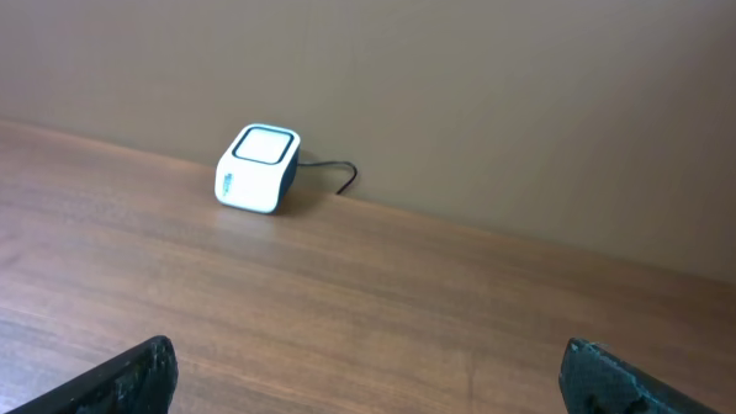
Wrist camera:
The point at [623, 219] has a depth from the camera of 0.612 m.
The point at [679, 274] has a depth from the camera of 0.609 m.
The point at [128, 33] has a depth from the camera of 0.621 m.
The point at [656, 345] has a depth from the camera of 0.433 m.
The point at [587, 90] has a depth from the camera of 0.549 m.
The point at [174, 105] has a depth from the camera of 0.656 m.
